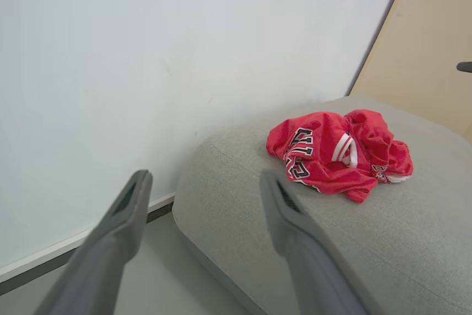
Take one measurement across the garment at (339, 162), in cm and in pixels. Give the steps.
Actual span ≈ 13.1 cm
Opposite edges: (337, 113), (341, 191)
Span in pixels = √((341 - 337)² + (191 - 113)²) = 78 px
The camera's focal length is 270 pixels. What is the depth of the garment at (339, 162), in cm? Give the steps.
Depth = focal length × actual span / span in pixels = 270 × 13.1 / 78 = 45.3 cm
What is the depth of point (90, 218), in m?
0.610
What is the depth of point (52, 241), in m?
0.565
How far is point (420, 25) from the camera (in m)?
1.126
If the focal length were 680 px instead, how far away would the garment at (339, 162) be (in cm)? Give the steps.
Depth = focal length × actual span / span in pixels = 680 × 13.1 / 78 = 114.2 cm
